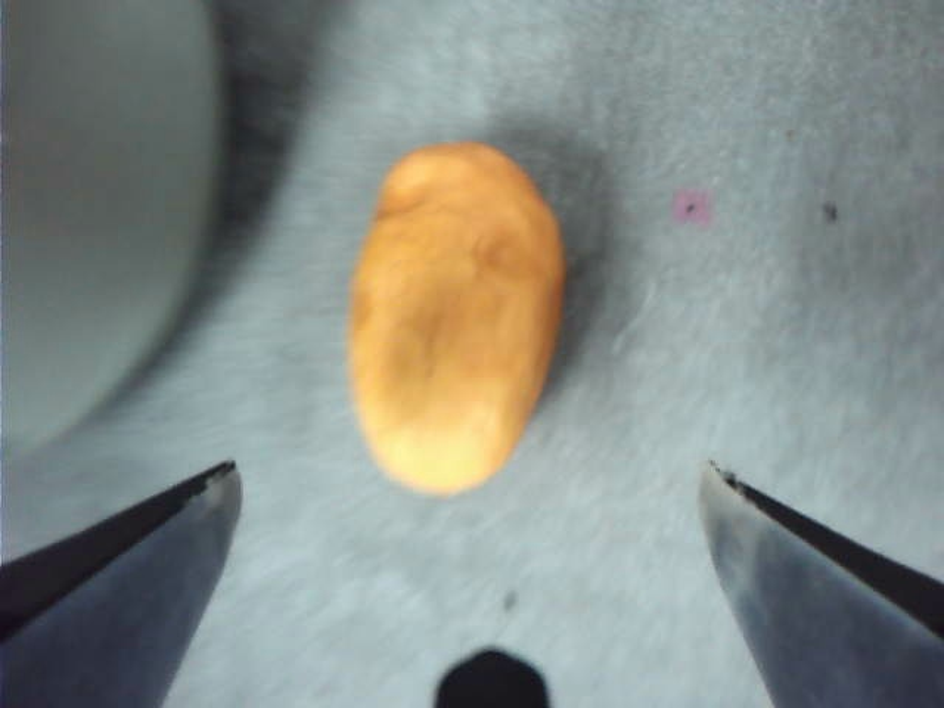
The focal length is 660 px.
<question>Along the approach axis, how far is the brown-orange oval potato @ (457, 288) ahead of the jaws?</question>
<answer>1.7 inches along the approach axis.</answer>
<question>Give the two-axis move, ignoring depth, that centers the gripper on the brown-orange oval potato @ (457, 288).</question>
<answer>You'd go 0.2 inches left and 1.1 inches up.</answer>
